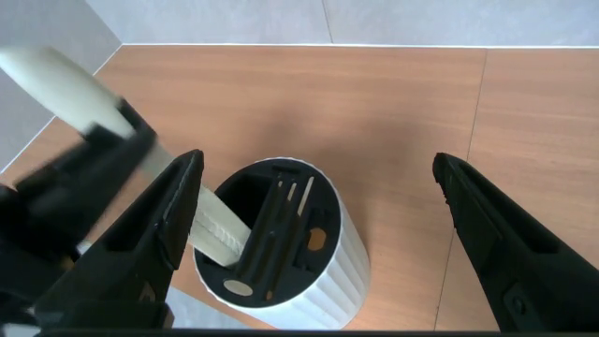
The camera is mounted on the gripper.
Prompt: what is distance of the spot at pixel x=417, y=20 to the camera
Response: Approximately 55 cm

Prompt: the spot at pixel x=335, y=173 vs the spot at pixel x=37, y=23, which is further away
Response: The spot at pixel x=37, y=23

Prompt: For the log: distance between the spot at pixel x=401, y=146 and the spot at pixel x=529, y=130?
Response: Approximately 18 cm

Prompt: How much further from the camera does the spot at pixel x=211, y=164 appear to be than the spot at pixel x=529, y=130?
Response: Approximately 16 cm

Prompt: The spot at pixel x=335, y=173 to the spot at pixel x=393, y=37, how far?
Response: Approximately 30 cm

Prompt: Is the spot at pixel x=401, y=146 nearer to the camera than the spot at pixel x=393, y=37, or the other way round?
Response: The spot at pixel x=401, y=146

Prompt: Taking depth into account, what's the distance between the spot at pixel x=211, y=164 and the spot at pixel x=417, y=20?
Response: Approximately 47 cm

